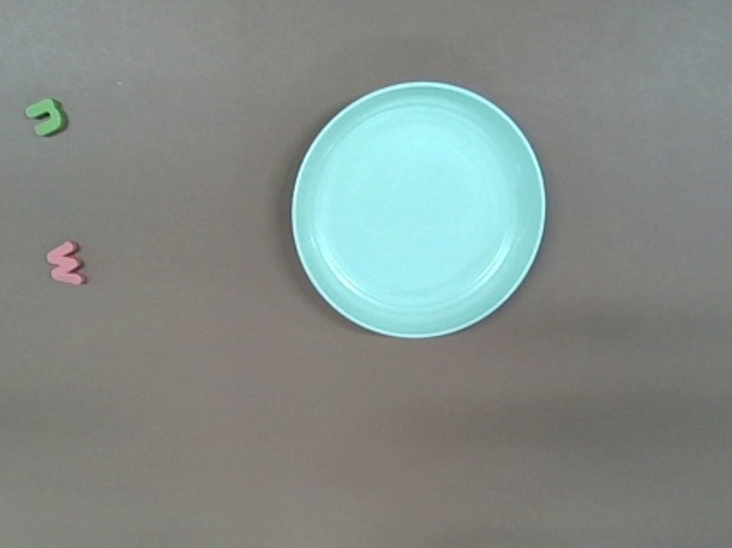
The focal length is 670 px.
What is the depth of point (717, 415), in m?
0.59
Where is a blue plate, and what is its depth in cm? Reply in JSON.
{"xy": [419, 202], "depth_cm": 53.8}
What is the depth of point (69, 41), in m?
0.51
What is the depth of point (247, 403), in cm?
59.0
